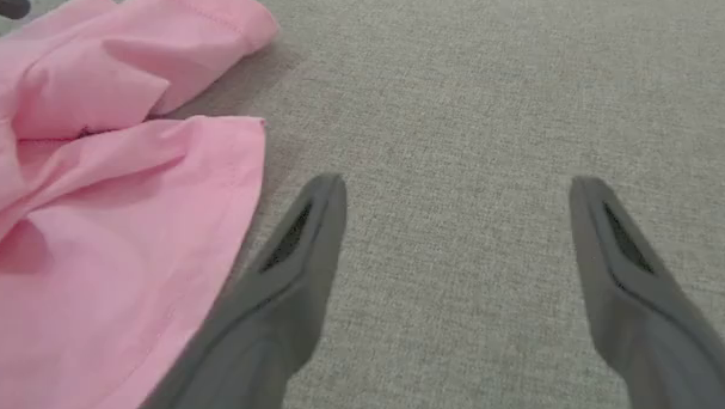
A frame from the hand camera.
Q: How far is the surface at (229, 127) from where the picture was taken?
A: around 22.6 centimetres
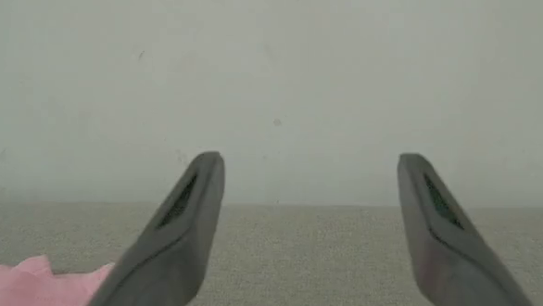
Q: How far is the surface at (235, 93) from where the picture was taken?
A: around 54.2 centimetres
